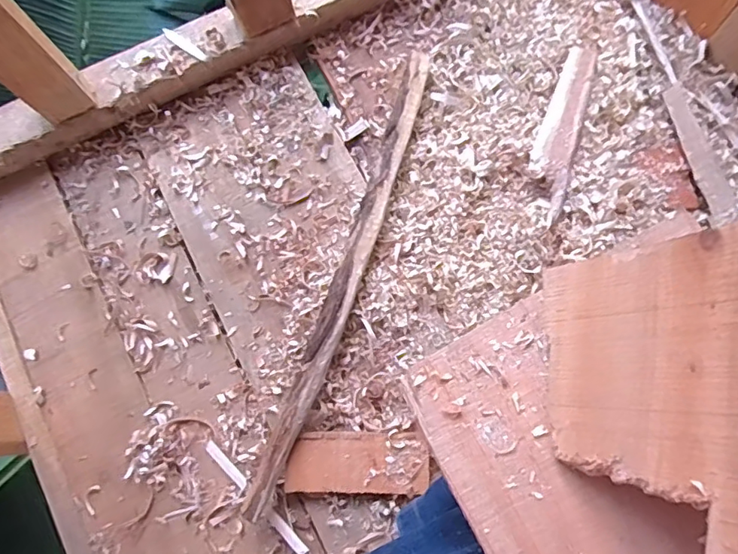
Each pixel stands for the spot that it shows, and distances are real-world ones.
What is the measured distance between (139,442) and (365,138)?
340mm

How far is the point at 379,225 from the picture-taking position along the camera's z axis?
1.562ft

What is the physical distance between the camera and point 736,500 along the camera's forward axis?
194mm

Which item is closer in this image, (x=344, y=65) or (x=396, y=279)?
(x=396, y=279)

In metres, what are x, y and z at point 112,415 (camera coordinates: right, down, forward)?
(-0.221, 0.119, 0.460)

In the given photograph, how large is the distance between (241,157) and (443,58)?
22.3cm

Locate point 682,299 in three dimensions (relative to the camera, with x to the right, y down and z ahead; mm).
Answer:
(131, 9, 222)

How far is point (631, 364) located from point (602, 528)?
87 mm

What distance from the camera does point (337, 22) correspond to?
21.10 inches

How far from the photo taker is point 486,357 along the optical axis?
29.9 centimetres

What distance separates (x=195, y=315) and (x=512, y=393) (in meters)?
0.305

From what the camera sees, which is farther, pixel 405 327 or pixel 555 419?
pixel 405 327

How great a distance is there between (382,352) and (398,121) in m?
0.215

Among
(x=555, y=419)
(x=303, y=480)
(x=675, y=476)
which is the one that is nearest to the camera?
(x=675, y=476)

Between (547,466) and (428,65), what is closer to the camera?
(547,466)

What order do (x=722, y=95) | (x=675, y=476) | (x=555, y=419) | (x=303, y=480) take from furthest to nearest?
1. (x=722, y=95)
2. (x=303, y=480)
3. (x=555, y=419)
4. (x=675, y=476)

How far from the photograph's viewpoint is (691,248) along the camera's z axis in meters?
0.221

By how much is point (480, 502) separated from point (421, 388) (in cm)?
6.5

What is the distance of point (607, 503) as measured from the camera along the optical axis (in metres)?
0.266

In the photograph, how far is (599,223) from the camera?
0.471 meters

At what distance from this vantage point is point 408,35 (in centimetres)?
53.9

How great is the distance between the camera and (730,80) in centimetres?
48.2

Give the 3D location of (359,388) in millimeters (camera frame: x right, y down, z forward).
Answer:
(-8, 96, 462)
